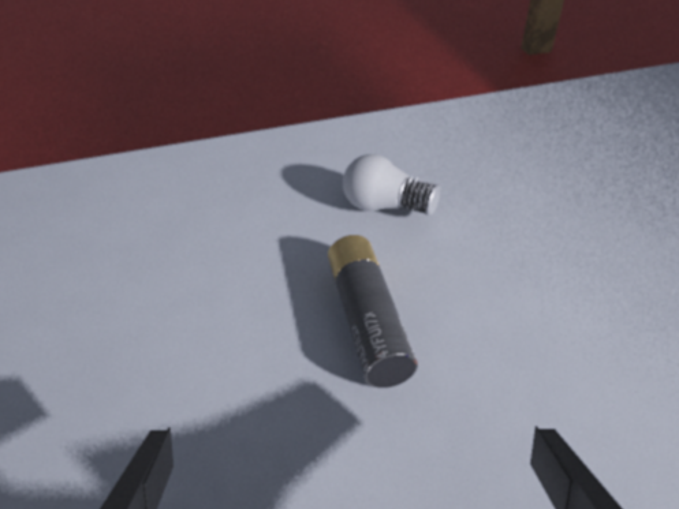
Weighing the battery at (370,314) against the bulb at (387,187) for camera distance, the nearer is the battery.
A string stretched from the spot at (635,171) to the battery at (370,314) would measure 20.1 centimetres.
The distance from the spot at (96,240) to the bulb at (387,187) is 15.1 centimetres.
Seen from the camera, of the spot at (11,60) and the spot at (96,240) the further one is the spot at (11,60).
